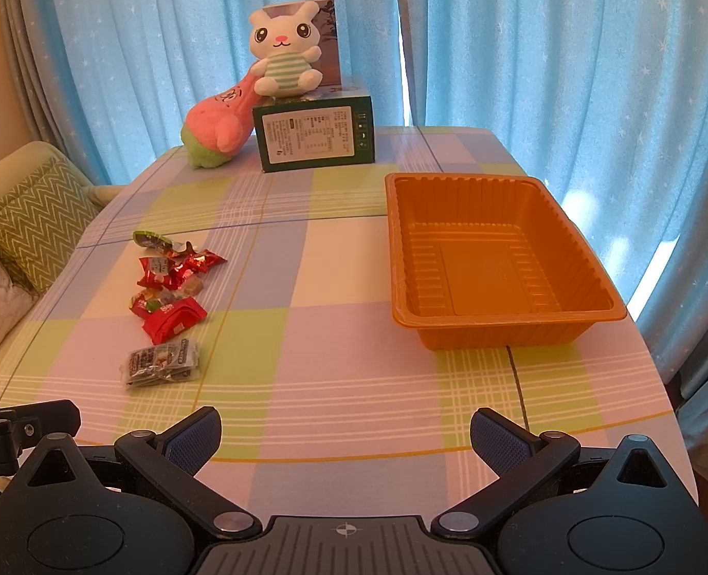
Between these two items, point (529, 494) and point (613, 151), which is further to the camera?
point (613, 151)

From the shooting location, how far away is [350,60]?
814mm

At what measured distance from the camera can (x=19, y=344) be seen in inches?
15.44

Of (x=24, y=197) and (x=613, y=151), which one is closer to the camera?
(x=613, y=151)

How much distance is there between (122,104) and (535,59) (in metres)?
1.304

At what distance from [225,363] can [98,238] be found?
1.380 feet

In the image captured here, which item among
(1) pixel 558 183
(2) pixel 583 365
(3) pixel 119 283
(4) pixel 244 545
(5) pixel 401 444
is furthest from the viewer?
(1) pixel 558 183

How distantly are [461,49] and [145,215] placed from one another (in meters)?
0.789

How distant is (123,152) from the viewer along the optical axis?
48.74 inches

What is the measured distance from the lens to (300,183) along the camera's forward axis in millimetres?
631

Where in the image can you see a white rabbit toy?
(285, 50)

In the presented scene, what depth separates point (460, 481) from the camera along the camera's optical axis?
258mm

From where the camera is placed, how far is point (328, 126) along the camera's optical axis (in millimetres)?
629

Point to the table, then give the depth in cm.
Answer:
(346, 374), 34.3 cm

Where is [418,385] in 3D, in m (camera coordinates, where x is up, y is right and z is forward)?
(-0.085, 0.057, 0.329)

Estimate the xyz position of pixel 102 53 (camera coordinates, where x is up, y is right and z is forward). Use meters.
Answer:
(0.850, -0.865, 0.952)

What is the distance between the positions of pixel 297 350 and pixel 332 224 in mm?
223

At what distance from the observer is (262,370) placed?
35.1cm

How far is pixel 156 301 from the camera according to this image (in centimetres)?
40.4
